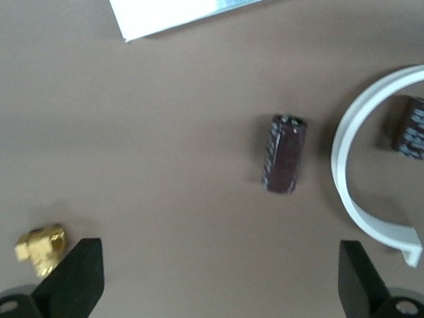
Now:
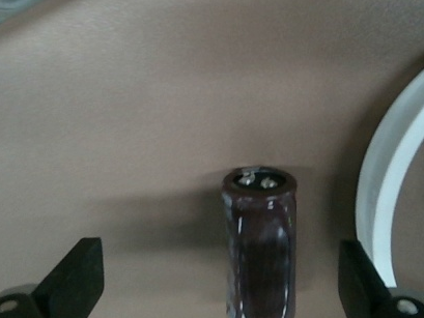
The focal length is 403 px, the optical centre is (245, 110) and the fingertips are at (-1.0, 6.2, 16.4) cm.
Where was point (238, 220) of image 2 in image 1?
[277, 136]
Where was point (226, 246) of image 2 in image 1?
[267, 150]
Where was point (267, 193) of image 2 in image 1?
[294, 127]
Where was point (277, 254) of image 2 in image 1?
[292, 156]
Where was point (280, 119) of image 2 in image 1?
[304, 92]
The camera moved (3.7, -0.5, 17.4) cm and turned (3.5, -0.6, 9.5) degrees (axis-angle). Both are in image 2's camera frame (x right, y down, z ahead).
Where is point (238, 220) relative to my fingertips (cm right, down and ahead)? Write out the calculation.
Match in image 1: (277, 136)
Lens distortion: small
Corrected for the turn = (277, 136) rotated by (-3.5, 0.6, -9.5) degrees = (287, 155)
Shift in y = 155 - 220 = -65 px
Pixels from centre = 155 - 110 = 45 px
Depth = (focal length × move down - pixels from centre × move ahead) / shift = (403 × (-0.5) - 45 × 17.4) / (-65) = (-201.5 - 783) / (-65) = -984.5 / (-65) = 15.1 cm
Right of the camera = (x - centre x) × depth / focal length = (238 - 245) × 15.1 / 403 = -0.3 cm
Down from the camera = (y - centre y) × depth / focal length = (220 - 110) × 15.1 / 403 = 4.1 cm
From the fingertips = (right, down, depth) - fingertips = (-0.3, 4.1, 15.1) - (-1.0, 6.2, 16.4) = (0.7, -2.1, -1.3) cm
If I closed now, would that point be between the fingertips? no
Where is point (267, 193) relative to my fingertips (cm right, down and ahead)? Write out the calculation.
Match in image 1: (294, 127)
Lens distortion: small
Corrected for the turn = (294, 127) rotated by (-3.5, 0.6, -9.5) degrees = (303, 143)
Shift in y = 143 - 193 = -50 px
Pixels from centre = 143 - 110 = 33 px
Depth = (focal length × move down - pixels from centre × move ahead) / shift = (403 × (-0.5) - 33 × 17.4) / (-50) = (-201.5 - 574.2) / (-50) = -775.7 / (-50) = 15.5 cm
Right of the camera = (x - centre x) × depth / focal length = (267 - 245) × 15.5 / 403 = 0.8 cm
Down from the camera = (y - centre y) × depth / focal length = (193 - 110) × 15.5 / 403 = 3.2 cm
From the fingertips = (right, down, depth) - fingertips = (0.8, 3.2, 15.5) - (-1.0, 6.2, 16.4) = (1.8, -3.0, -0.9) cm
If I closed now, would that point be between the fingertips? no
